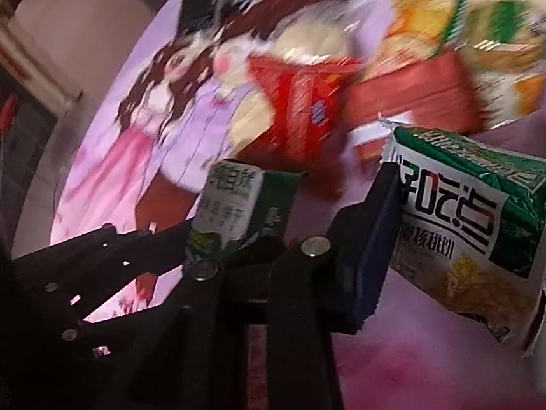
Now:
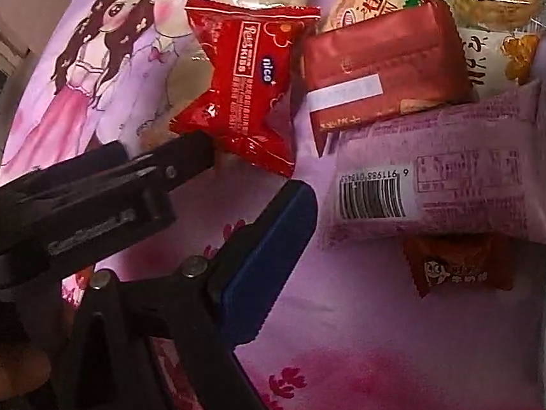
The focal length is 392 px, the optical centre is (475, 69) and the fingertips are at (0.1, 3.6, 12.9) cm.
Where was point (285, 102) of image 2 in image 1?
[334, 138]
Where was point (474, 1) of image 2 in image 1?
[483, 52]
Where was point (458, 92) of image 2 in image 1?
[471, 127]
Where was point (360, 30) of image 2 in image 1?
[394, 78]
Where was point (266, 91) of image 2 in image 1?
[318, 129]
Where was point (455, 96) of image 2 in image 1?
[468, 130]
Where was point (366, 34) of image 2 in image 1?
[398, 81]
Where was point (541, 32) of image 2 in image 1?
out of view
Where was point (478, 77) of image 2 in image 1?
[489, 115]
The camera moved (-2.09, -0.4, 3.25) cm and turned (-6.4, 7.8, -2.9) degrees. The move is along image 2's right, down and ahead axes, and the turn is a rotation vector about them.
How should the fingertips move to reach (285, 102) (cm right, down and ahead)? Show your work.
Same point in image 1: (334, 138)
Lens distortion: too large to triangulate
Depth ≈ 17.0 cm
Right of the camera ≈ -9.0 cm
Down from the camera ≈ 1.5 cm
Offset = (right, down, depth) − fingertips = (-9.0, 1.5, 17.0) − (0.1, 3.6, 12.9) = (-9.1, -2.1, 4.1) cm
If I closed now, would that point be between the fingertips? no
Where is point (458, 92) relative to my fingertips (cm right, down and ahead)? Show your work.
Same point in image 1: (471, 127)
Lens distortion: small
With the camera's turn undone = (471, 127) rotated by (6.4, -7.8, 2.9) degrees = (416, 82)
Disparity in x = 416 − 458 = -42 px
Pixels from centre = 416 − 475 = -59 px
Depth = (focal length × move right − pixels from centre × move ahead) ÷ disparity = (392 × (-2.09) − (-59) × 3.25) ÷ (-42) = (-819.28 − (-191.75)) ÷ (-42) = -627.53 ÷ (-42) = 14.9 cm
Right of the camera = (x − centre x) × depth ÷ focal length = (458 − 475) × 14.9 ÷ 392 = -0.6 cm
Down from the camera = (y − centre y) × depth ÷ focal length = (92 − 69) × 14.9 ÷ 392 = 0.9 cm
Offset = (right, down, depth) − fingertips = (-0.6, 0.9, 14.9) − (0.1, 3.6, 12.9) = (-0.7, -2.7, 2.0) cm
If I closed now, would that point be between the fingertips? no
